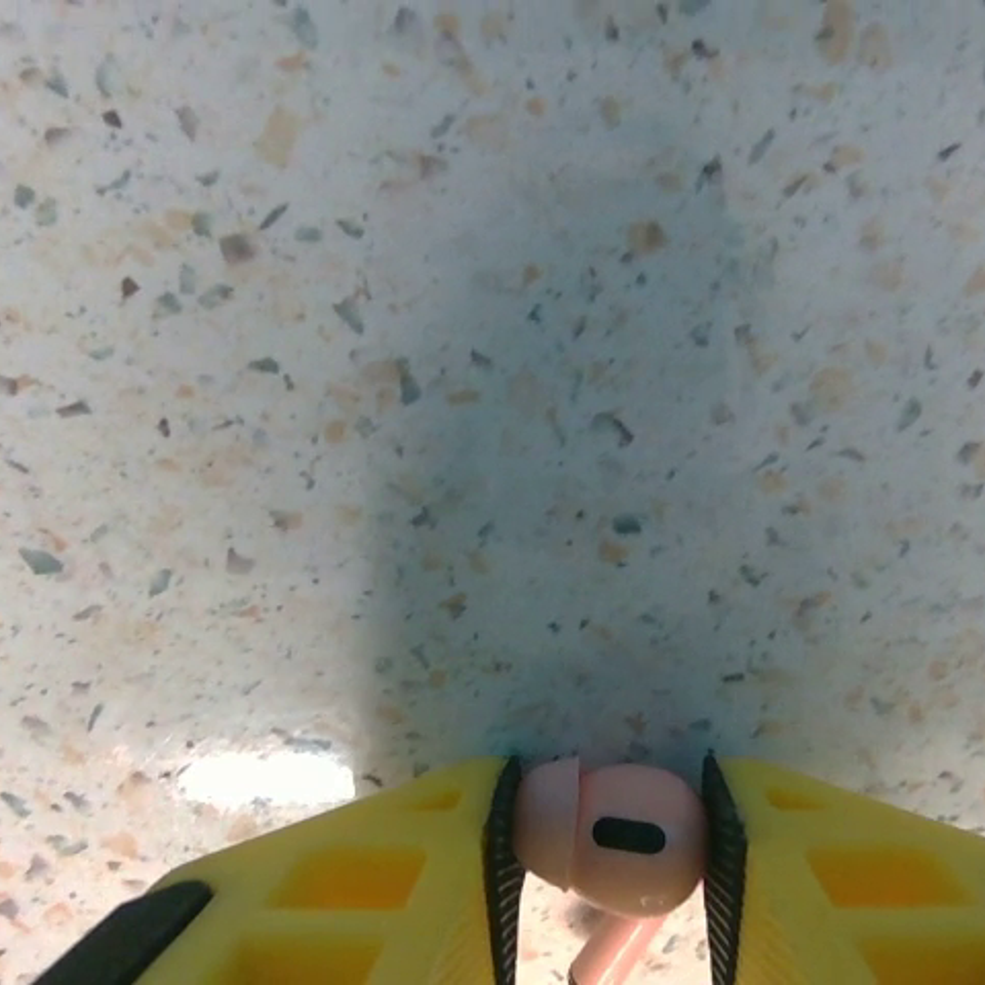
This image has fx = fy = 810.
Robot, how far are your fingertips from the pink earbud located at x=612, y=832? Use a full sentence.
Measured from the fingertips, the pink earbud located at x=612, y=832 is 0.7 cm away.
